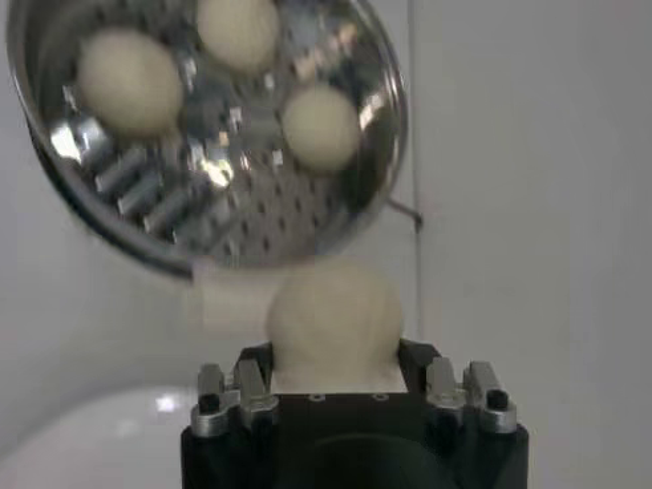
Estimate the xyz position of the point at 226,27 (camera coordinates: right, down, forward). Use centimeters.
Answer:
(-8.3, -18.1, 36.5)

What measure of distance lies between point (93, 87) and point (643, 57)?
487 mm

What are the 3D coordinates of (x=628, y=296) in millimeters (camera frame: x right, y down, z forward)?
(274, 48, 397)

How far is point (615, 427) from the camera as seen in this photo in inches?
15.27

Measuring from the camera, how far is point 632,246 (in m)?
0.405

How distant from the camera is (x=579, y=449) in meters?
0.413

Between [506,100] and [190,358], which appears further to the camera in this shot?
[506,100]

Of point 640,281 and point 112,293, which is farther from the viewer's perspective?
point 112,293

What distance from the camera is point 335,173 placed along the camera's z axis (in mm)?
419

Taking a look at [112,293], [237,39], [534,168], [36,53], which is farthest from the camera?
[534,168]

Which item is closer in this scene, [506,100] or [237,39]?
[237,39]

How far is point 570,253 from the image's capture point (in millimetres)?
454

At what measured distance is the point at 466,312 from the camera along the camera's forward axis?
55.3 cm

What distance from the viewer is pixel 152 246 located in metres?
0.310

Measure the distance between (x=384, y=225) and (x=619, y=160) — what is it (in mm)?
286

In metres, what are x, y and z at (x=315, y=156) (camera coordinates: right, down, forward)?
(-0.010, -0.079, 0.397)

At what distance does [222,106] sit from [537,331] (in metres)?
0.391

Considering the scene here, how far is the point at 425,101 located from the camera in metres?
0.694

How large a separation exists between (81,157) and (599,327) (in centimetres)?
47.3

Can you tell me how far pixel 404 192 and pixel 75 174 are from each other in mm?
455

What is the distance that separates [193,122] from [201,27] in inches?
3.25

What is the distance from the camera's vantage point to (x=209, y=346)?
485 millimetres

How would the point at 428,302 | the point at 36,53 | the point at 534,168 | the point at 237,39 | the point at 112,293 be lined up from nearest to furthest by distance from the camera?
the point at 36,53 < the point at 237,39 < the point at 112,293 < the point at 534,168 < the point at 428,302
